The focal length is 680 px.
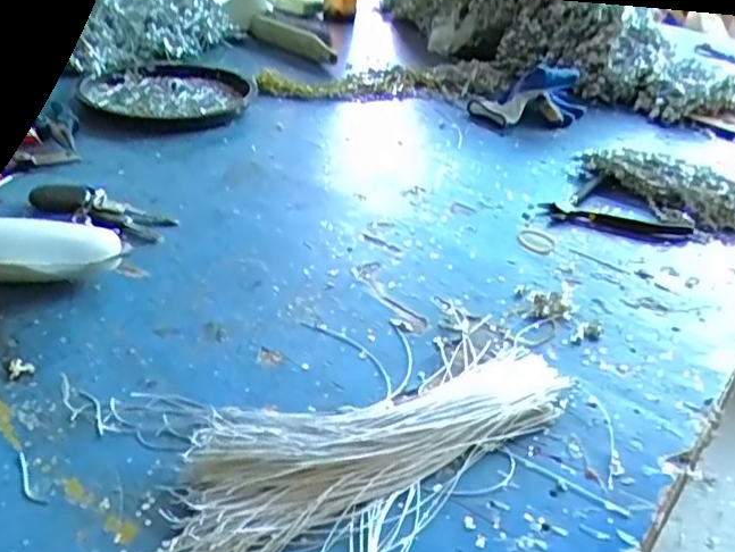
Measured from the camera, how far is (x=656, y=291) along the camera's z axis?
1.978 feet

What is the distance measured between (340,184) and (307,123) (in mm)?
183

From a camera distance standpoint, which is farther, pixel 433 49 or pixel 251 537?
pixel 433 49

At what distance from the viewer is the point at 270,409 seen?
0.426 m

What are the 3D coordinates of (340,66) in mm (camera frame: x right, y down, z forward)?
(-45, -346, 1125)

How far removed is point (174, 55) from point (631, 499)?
3.119ft

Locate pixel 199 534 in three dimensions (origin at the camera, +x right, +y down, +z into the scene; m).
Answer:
(-0.083, 0.128, 0.339)

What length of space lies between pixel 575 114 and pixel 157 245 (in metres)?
0.664

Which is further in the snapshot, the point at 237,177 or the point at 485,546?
the point at 237,177

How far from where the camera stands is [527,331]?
528mm

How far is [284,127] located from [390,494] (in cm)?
58.1

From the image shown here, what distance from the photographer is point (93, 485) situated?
1.203ft

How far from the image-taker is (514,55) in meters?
1.239

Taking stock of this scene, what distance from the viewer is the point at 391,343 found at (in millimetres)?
500

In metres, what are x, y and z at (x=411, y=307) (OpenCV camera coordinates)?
(0.036, 0.025, 0.548)

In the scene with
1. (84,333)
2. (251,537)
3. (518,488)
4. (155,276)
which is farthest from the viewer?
(155,276)

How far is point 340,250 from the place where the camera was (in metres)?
0.606

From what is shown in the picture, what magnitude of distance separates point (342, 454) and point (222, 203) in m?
0.342

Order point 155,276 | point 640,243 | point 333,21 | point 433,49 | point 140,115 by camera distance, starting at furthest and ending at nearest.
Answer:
point 333,21 > point 433,49 > point 140,115 > point 640,243 > point 155,276

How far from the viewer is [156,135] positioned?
2.582 ft

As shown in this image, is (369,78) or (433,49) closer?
(369,78)

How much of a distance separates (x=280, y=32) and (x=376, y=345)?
0.850m

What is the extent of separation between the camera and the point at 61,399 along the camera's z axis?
0.420 m
